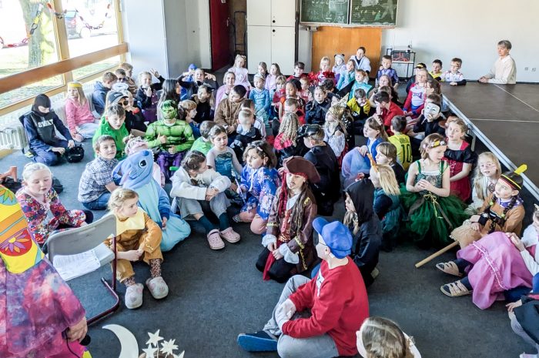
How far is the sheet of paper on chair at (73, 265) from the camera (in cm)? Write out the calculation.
Opposite edges: (55, 268), (99, 262)
Real span: about 29.2 cm
Apparent span = sqrt((99 - 55)^2 + (268 - 262)^2) = 44 px
Focal length: about 460 px
Distance from the camera = focal length * real span / apparent span = 460 * 29.2 / 44 = 305.3 cm
